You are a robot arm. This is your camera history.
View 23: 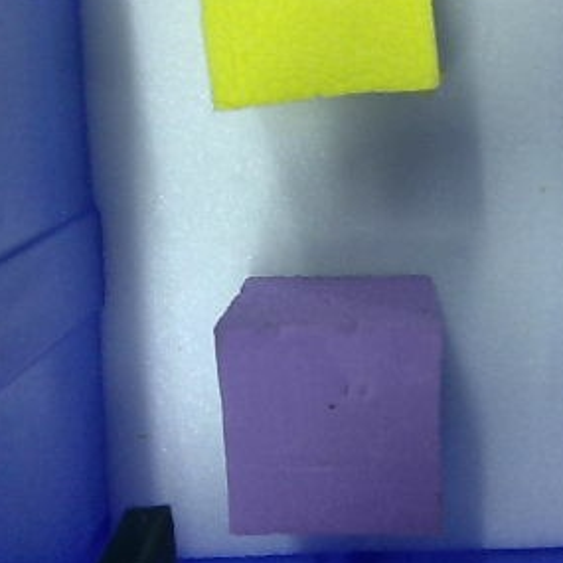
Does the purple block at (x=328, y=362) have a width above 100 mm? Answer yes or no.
No.

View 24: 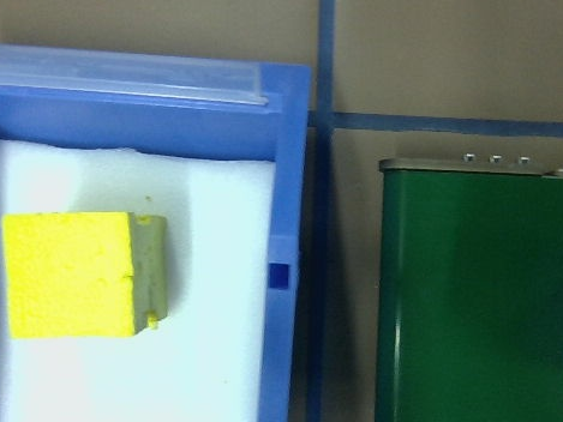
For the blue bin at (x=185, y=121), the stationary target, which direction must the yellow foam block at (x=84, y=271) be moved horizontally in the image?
Right.

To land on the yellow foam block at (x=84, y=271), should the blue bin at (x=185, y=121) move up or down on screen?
Down.

